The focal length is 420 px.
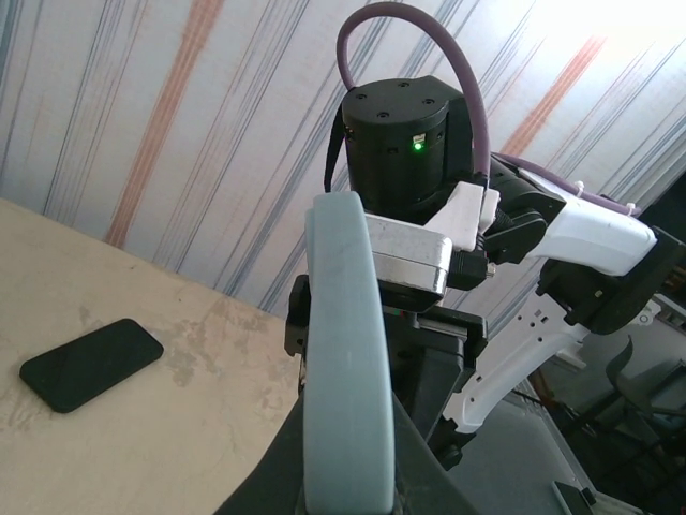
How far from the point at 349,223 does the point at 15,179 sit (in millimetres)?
804

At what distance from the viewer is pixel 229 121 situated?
66.2 centimetres

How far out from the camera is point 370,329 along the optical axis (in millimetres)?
71

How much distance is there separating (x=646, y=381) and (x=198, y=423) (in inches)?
126.05

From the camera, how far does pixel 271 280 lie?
804 millimetres

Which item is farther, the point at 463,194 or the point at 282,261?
the point at 282,261

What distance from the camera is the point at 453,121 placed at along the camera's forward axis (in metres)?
0.224

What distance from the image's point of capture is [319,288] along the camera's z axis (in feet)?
0.255

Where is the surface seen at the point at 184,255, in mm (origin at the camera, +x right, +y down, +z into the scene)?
(-282, 2, 766)

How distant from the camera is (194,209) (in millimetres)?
726

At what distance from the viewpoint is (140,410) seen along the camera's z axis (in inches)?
18.76

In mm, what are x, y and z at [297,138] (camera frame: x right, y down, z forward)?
(-67, -189, 682)

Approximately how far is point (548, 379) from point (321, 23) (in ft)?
9.432

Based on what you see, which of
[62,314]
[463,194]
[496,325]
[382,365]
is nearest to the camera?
[382,365]

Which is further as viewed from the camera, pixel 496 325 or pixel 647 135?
pixel 496 325

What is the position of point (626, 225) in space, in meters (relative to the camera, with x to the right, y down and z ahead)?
(0.262, -0.026, 0.376)

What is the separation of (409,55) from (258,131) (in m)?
0.263

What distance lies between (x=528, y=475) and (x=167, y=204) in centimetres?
83.0

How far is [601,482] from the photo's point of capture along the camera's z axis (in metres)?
2.452

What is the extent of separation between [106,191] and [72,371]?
0.352 metres

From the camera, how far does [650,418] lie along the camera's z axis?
2.806m

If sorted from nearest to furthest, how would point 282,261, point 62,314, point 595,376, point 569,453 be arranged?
point 62,314 → point 282,261 → point 569,453 → point 595,376

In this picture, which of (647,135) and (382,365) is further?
(647,135)
